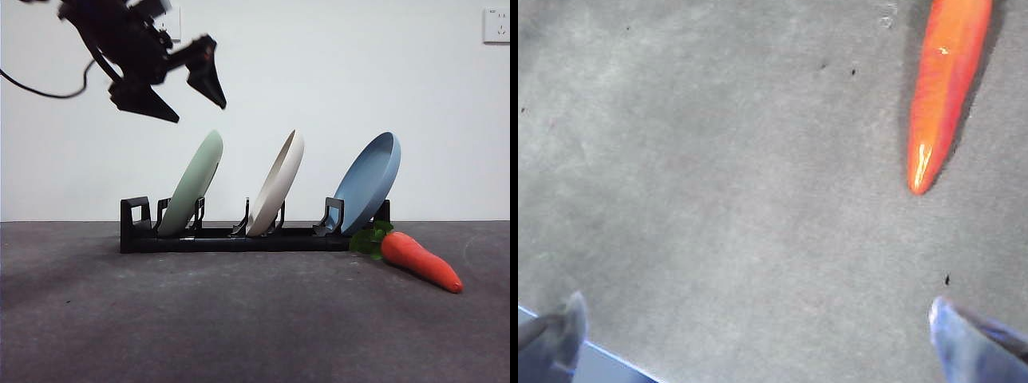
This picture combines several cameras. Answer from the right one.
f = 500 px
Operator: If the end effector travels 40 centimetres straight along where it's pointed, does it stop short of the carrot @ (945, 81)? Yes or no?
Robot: no
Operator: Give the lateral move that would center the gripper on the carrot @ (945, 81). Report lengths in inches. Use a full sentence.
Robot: The lateral offset of the carrot @ (945, 81) from the gripper fingertips is 4.5 inches to the right.
